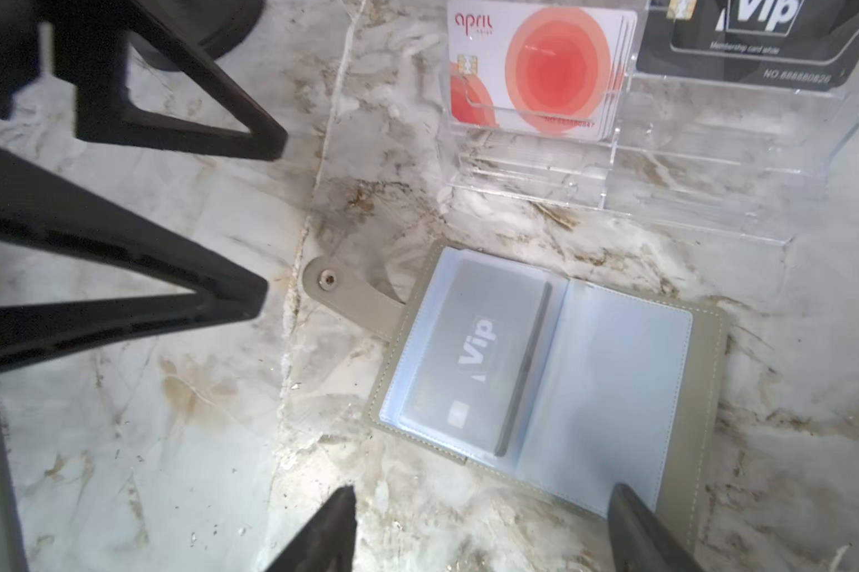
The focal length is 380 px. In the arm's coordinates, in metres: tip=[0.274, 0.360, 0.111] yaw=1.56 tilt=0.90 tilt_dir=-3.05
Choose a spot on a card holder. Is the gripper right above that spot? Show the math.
Card holder: at (551, 377)
Going straight down, the gripper lands at: (507, 493)
Error right in the picture ≈ 0.022 m
Error up in the picture ≈ 0.048 m
Picture right, in the arm's axes = (cos(yaw), sin(yaw)) = (cos(1.56), sin(1.56)) = (0.011, 1.000)
Picture up, in the arm's axes = (-sin(yaw), cos(yaw)) = (-1.000, 0.011)
Move = error right × picture right + error up × picture up = 0.022 × (0.011, 1.000) + 0.048 × (-1.000, 0.011) = (-0.048, 0.023) m
Target = tip + move = (0.274, 0.360) + (-0.048, 0.023) = (0.226, 0.383) m
Distance to move = √((-0.048)² + 0.023²) = 0.053 m
Lined up (within 0.02 m)? 0.053 ≥ 0.02, so no
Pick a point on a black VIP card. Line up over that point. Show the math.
Black VIP card: at (752, 22)
Going straight down, the gripper lands at: (507, 493)
Error right in the picture ≈ 0.114 m
Error up in the picture ≈ 0.175 m
Picture right, in the arm's axes = (cos(yaw), sin(yaw)) = (cos(1.56), sin(1.56)) = (0.011, 1.000)
Picture up, in the arm's axes = (-sin(yaw), cos(yaw)) = (-1.000, 0.011)
Move = error right × picture right + error up × picture up = 0.114 × (0.011, 1.000) + 0.175 × (-1.000, 0.011) = (-0.174, 0.116) m
Target = tip + move = (0.274, 0.360) + (-0.174, 0.116) = (0.100, 0.476) m
Distance to move = √((-0.174)² + 0.116²) = 0.209 m
Lined up before the move (within 0.02 m)? 0.209 ≥ 0.02, so no
